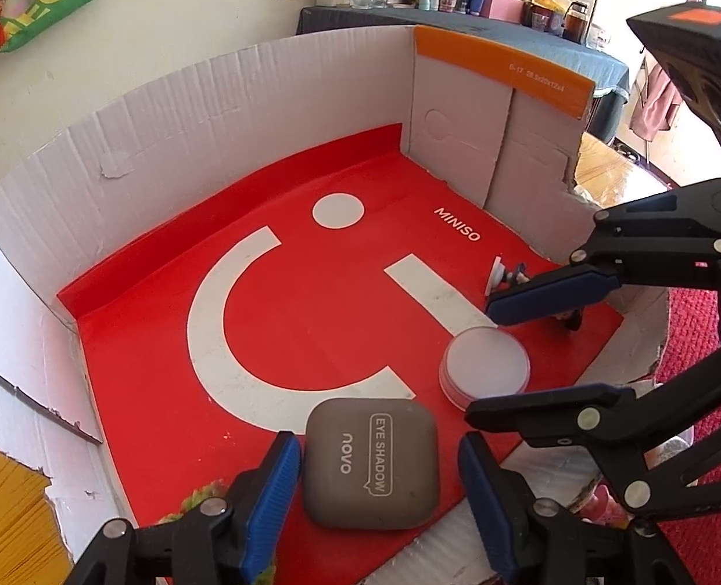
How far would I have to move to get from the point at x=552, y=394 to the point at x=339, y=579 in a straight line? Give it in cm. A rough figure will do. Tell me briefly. Around 10 centimeters.
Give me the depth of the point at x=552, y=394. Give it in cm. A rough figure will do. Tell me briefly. Roughly 10 centimeters from the viewpoint.
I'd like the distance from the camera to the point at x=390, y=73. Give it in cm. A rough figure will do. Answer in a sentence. The camera is 21 centimeters from the point at x=390, y=73.
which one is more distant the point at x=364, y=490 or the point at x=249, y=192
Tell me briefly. The point at x=249, y=192, by depth.
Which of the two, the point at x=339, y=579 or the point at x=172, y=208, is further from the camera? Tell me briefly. The point at x=172, y=208, I'd say.
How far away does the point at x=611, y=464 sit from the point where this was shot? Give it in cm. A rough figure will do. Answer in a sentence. It's 7 centimeters away.
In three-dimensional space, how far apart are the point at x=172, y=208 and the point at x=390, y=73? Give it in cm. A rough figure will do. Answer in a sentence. That's roughly 16 centimeters.
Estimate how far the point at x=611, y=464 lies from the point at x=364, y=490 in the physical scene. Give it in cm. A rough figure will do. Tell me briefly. Straight line: 8 centimeters.
